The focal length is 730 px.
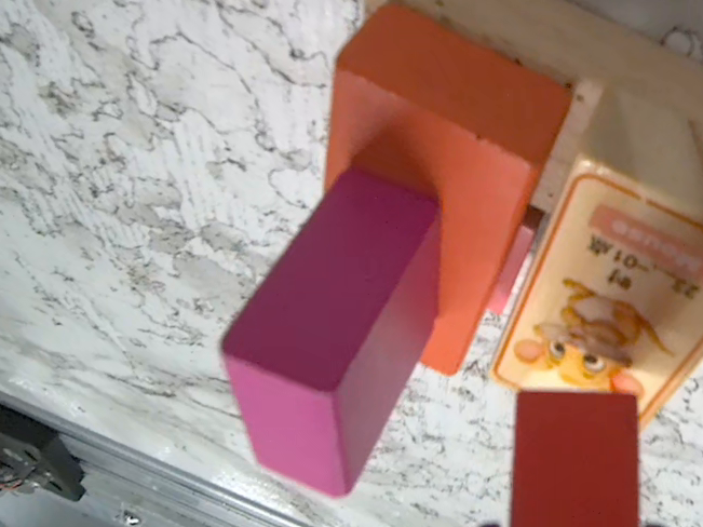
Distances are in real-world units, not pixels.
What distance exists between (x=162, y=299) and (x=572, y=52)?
182 mm

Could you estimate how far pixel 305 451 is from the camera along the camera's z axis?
105 mm

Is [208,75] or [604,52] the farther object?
[208,75]

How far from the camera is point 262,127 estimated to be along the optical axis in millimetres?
165

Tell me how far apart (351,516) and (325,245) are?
0.245 meters

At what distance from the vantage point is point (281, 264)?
0.100 meters

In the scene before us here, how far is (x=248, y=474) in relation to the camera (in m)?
0.343

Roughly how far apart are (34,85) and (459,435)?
140 mm

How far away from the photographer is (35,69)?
0.193 meters

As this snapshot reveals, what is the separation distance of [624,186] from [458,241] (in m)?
0.030

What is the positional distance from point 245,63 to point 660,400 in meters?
0.099

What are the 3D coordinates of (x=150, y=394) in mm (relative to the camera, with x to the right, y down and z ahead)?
(-70, 44, 324)

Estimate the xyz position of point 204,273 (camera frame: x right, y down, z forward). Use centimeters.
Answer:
(-3.7, 0.1, 22.8)

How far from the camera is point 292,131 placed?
161 mm

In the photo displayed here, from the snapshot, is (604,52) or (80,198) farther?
(80,198)

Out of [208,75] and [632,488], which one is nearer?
[632,488]

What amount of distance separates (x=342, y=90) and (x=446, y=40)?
15mm

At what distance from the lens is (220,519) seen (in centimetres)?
42.0

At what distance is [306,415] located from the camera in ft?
0.314

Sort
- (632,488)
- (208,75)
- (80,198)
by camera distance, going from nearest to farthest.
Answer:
(632,488) → (208,75) → (80,198)

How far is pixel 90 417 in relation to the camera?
383mm

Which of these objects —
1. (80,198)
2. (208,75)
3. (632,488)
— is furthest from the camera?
(80,198)

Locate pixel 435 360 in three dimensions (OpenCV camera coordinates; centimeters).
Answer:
(1.6, 1.6, 13.6)
